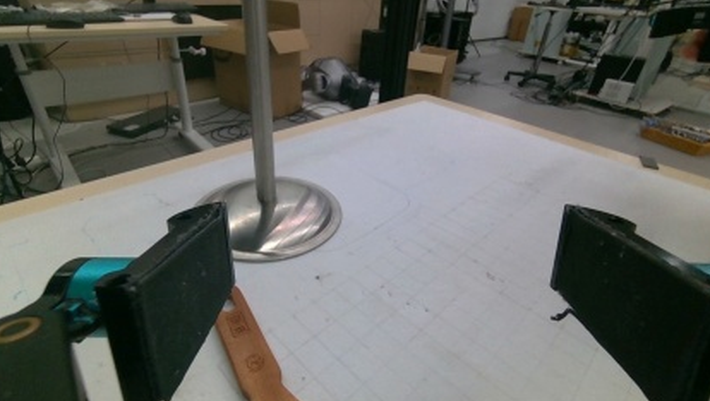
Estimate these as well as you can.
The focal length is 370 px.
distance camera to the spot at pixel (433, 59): 268.2 centimetres
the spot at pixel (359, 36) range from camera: 339.8 centimetres
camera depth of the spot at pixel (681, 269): 6.0 centimetres
